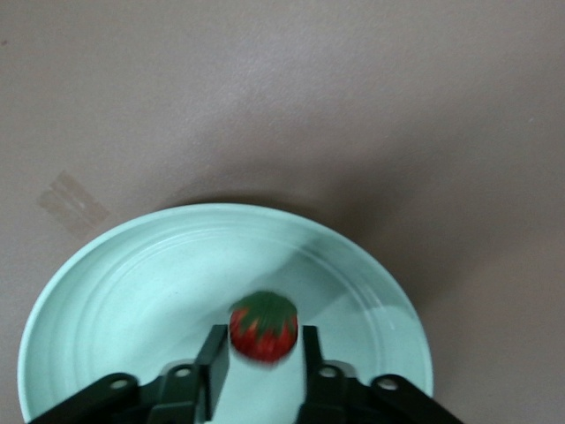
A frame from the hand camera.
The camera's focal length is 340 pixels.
For a two-finger grasp, how wide is the strawberry? Roughly is fine.
3 cm

camera to the mint-green plate distance pls
Roughly is fine.
17 cm

Depth to the strawberry, please. Roughly is fine.
14 cm

